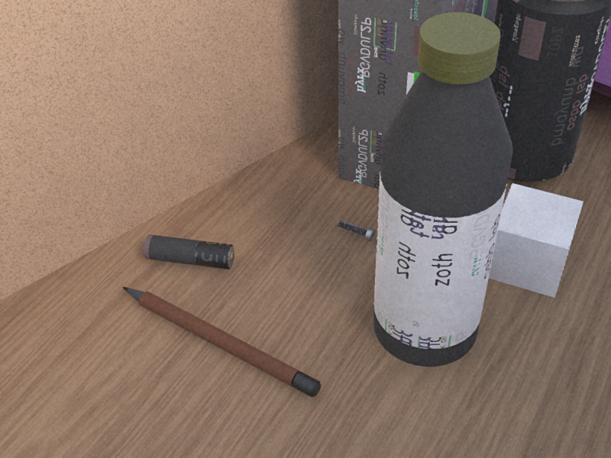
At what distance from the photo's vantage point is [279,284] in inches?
17.65

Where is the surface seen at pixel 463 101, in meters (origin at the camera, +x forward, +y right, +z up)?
(0.307, 0.061, 0.049)

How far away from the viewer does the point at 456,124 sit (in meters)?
0.310

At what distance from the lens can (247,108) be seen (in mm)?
493

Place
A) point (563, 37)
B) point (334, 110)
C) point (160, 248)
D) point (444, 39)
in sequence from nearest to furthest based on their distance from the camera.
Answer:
point (444, 39), point (563, 37), point (160, 248), point (334, 110)

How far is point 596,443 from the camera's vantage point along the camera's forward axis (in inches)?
14.65

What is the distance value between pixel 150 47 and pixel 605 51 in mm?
355

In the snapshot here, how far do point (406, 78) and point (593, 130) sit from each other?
17.2cm

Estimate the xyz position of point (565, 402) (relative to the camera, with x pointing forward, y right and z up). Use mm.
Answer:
(388, 126, -84)

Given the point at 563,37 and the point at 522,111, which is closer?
the point at 563,37

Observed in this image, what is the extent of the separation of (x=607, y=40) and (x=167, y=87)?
353mm

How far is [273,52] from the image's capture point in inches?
18.99

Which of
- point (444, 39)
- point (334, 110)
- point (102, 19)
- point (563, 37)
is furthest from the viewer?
point (334, 110)

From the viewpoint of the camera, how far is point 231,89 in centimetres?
47.6

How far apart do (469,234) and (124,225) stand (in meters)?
0.224

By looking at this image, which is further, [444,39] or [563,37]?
[563,37]

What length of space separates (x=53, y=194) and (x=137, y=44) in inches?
3.62

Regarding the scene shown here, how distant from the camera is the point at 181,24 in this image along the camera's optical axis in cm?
42.6

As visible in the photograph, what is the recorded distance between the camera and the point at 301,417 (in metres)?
0.387

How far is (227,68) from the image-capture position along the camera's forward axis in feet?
1.525

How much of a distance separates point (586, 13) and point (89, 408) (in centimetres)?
32.2

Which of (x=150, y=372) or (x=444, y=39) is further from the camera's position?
(x=150, y=372)

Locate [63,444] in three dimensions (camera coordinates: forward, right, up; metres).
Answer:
(0.380, -0.115, -0.102)
